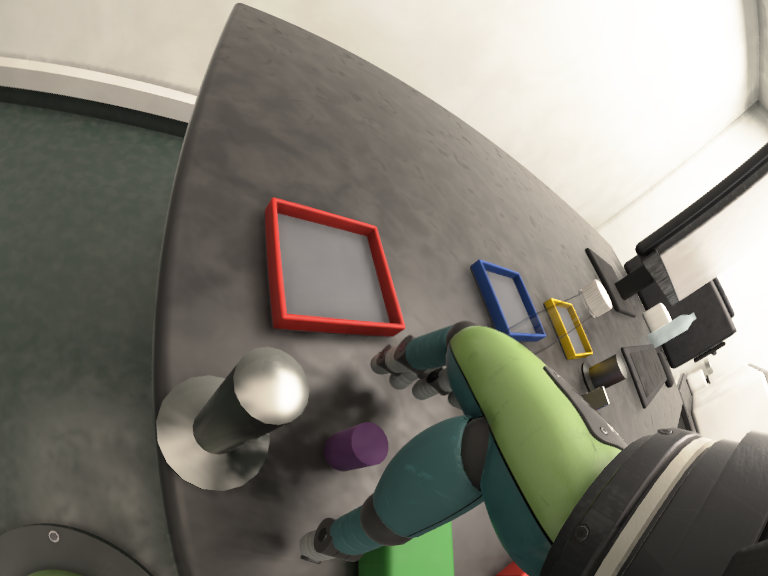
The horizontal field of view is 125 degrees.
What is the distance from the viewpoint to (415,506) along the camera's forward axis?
8.9cm

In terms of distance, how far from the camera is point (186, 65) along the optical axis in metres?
1.021

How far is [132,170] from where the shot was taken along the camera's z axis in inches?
38.73

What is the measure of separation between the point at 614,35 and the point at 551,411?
2.081 metres

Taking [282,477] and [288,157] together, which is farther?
[288,157]

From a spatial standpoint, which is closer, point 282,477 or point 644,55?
point 282,477

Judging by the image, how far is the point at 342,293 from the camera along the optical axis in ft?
0.826

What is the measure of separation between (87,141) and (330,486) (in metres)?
1.443

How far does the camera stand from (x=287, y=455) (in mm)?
171

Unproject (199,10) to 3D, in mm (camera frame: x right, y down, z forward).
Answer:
(-655, -985, 849)

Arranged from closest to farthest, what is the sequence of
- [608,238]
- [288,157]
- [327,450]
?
1. [327,450]
2. [288,157]
3. [608,238]

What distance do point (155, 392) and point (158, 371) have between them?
1.1cm

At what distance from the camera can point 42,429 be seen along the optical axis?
1.606 feet

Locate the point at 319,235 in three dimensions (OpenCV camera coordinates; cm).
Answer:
(-5.0, -4.1, 26.8)

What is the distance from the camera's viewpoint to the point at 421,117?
0.629 meters

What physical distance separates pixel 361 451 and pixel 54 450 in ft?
2.824

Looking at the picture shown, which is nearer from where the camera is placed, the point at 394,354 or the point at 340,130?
the point at 394,354

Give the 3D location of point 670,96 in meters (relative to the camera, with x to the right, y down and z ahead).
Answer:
(1.954, -1.306, 1.574)

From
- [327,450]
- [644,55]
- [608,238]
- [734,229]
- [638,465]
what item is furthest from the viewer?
[608,238]

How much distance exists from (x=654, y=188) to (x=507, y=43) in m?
2.330

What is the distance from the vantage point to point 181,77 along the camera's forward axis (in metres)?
1.056

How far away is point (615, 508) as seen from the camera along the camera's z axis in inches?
1.76

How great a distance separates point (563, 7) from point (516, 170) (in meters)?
1.023
